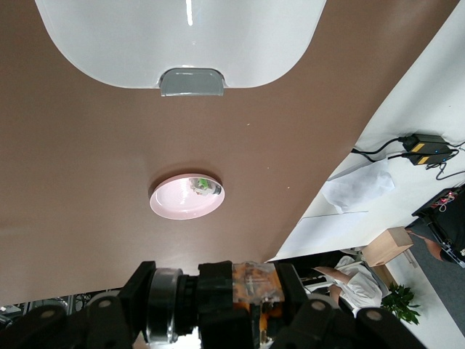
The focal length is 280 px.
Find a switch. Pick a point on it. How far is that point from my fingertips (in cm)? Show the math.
Where the fingertips would meet: at (217, 284), depth: about 16.4 cm
Switch: at (192, 83), depth: about 27.9 cm
Ahead = object depth - fingertip depth = 27.9 - 16.4 = 11.5 cm
Right of the fingertips: about -3.2 cm
Down from the fingertips: about -15.6 cm
Straight-line distance = sqrt(ahead^2 + right^2 + down^2) = sqrt(11.5^2 + (-3.2)^2 + (-15.6)^2) = 19.6 cm
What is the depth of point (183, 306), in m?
0.129
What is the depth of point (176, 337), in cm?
12.8
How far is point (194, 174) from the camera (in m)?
0.637
